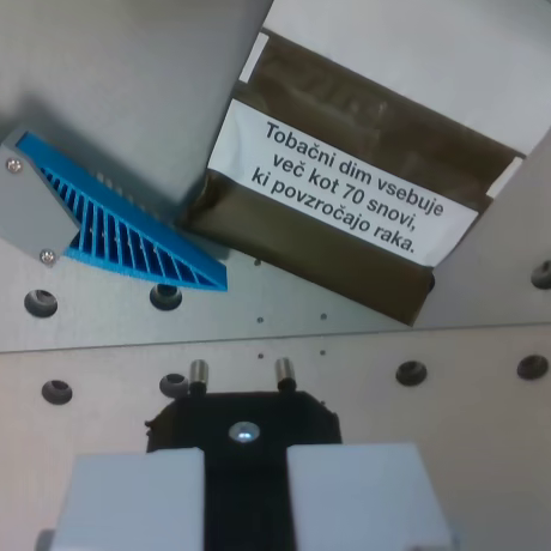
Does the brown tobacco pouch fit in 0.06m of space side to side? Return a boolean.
False
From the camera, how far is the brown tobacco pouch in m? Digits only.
0.369
